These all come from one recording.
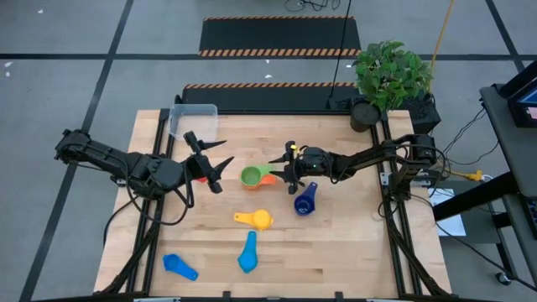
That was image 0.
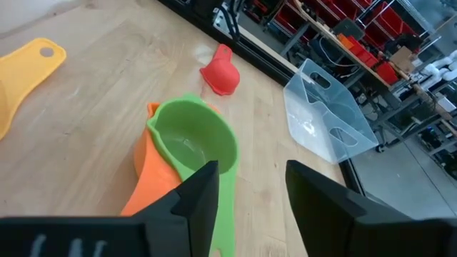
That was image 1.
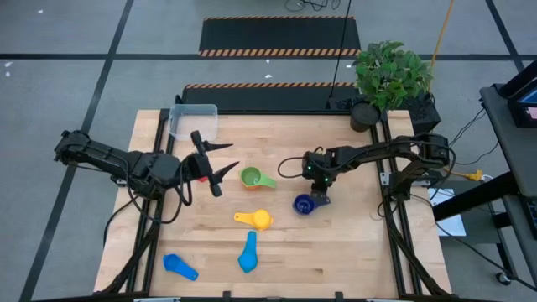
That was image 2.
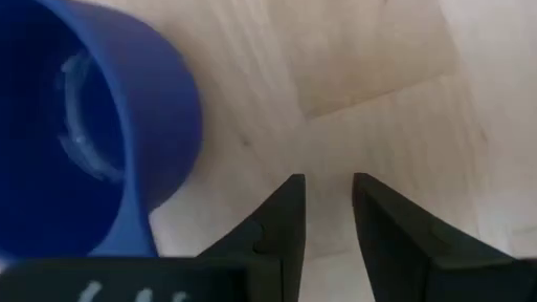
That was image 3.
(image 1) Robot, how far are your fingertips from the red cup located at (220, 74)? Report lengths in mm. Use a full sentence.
Measured at the fingertips, my distance to the red cup located at (220, 74) is 254 millimetres.
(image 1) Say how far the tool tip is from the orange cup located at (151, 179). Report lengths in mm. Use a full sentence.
Distance from the claw tips to the orange cup located at (151, 179) is estimated at 64 millimetres.
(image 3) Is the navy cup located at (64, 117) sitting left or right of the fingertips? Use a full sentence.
The side of the gripper that the navy cup located at (64, 117) is on is the left.
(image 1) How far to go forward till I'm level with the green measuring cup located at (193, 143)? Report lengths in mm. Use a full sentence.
The along-axis distance from the fingertips to the green measuring cup located at (193, 143) works out to 111 millimetres.
